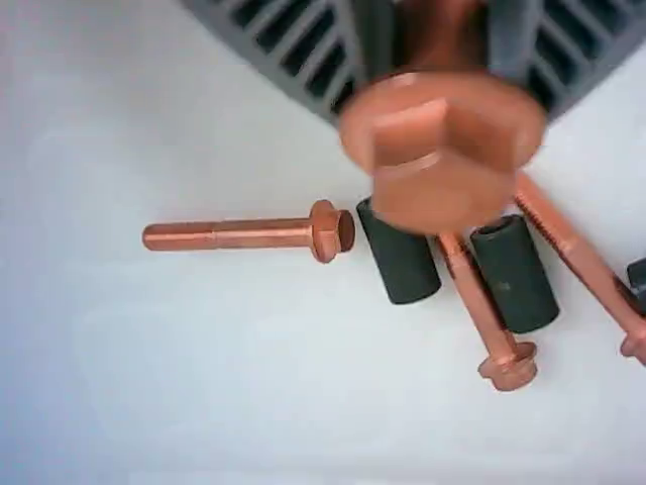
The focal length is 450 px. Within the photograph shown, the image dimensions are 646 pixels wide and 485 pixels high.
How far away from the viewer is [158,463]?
0.255 m

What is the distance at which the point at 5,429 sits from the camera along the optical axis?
26.0 centimetres

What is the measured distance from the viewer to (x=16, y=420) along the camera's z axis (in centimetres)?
26.0

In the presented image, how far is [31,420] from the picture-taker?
0.851ft

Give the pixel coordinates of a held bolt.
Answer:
[444, 152]

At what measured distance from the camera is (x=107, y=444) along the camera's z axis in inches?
10.15
